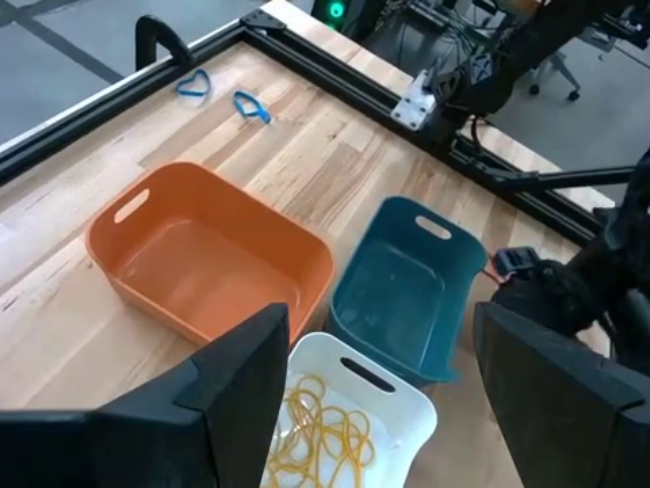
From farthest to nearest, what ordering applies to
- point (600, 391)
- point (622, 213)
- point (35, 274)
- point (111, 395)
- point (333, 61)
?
point (333, 61) → point (35, 274) → point (111, 395) → point (622, 213) → point (600, 391)

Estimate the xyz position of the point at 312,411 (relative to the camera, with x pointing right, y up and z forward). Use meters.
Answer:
(-0.012, -0.162, 0.425)

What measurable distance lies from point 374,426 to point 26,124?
5.862ft

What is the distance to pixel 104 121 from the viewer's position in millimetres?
560

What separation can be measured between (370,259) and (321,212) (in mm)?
92

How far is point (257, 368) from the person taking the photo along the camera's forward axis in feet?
0.260

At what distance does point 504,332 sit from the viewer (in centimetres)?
8.7

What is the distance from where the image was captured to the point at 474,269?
1.698 feet

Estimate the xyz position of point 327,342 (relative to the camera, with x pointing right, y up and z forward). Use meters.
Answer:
(0.002, -0.088, 0.394)

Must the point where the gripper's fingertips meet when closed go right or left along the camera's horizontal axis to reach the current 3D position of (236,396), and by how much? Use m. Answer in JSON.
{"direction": "left", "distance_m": 0.029}

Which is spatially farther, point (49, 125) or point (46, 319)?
point (49, 125)

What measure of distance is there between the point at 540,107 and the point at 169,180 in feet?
8.469

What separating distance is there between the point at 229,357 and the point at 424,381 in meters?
0.370

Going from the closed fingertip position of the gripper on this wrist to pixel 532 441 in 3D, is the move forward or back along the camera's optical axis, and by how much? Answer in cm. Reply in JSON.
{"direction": "back", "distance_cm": 3.1}

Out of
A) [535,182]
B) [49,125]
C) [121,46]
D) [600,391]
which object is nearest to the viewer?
[600,391]

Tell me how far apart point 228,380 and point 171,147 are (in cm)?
55.6

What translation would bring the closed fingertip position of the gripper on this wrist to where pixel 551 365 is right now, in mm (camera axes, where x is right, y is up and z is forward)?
(22, 0, -38)

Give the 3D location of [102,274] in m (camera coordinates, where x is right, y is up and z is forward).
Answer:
(-0.222, -0.031, 0.448)

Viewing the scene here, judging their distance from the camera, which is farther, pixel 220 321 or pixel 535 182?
pixel 535 182

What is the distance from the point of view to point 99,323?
420 mm

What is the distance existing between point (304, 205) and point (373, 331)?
191mm

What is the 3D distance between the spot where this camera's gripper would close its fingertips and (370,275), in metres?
0.438

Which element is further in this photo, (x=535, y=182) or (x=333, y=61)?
(x=333, y=61)

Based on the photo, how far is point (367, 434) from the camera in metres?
0.426

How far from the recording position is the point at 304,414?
42.1cm

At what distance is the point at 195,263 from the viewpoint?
1.578ft

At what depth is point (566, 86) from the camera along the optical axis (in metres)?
2.749
